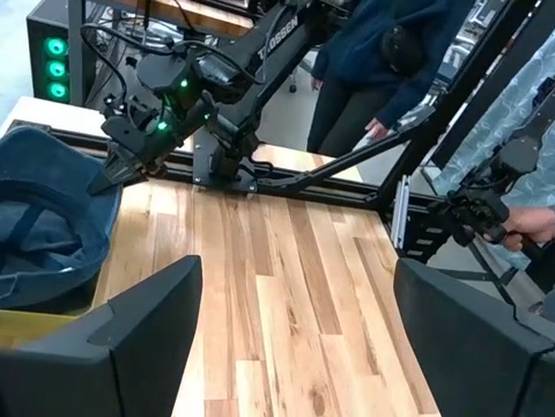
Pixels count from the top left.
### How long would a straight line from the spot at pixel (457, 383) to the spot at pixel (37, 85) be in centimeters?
250.7 centimetres

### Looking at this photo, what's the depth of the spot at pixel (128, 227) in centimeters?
60.4 centimetres

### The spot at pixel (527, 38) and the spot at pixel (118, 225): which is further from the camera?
the spot at pixel (527, 38)

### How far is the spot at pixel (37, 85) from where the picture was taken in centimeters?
204.9 centimetres

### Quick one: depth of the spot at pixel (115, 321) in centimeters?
6.5 centimetres

